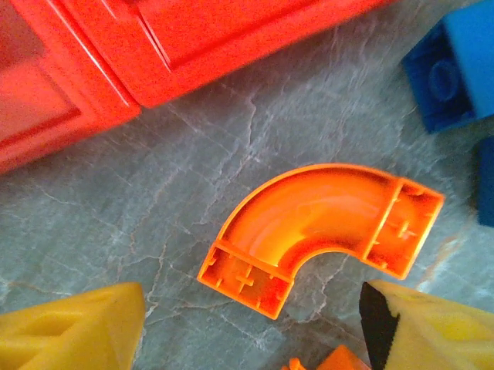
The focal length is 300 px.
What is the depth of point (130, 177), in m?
0.13
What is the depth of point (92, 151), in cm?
13.4
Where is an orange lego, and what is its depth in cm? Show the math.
Position in the image: (371, 215)
Endpoints: (244, 200), (400, 278)
Size in the image = √((400 − 244)² + (278 − 200)²) = 174 px
Real size ≈ 5.9 cm
Depth = focal length × real size ÷ size in the image = 300 × 5.9 ÷ 174 = 10.2 cm
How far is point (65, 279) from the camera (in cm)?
13.6
